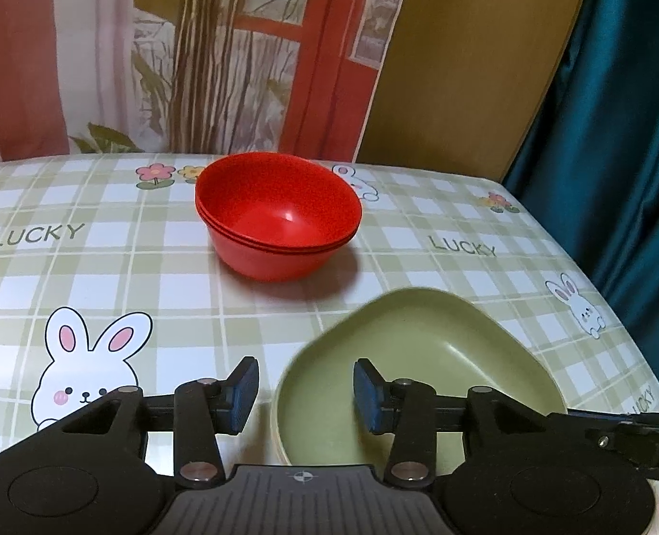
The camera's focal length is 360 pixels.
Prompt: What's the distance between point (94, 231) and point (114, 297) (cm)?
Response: ~7.7 centimeters

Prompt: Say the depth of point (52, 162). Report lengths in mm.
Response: ~297 millimeters

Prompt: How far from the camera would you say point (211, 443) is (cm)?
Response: ~6.6 centimeters

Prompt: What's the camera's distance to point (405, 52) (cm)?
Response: ~42.9 centimeters

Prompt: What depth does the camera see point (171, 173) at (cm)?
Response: ~32.7 centimeters

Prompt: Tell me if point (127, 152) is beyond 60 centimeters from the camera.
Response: No

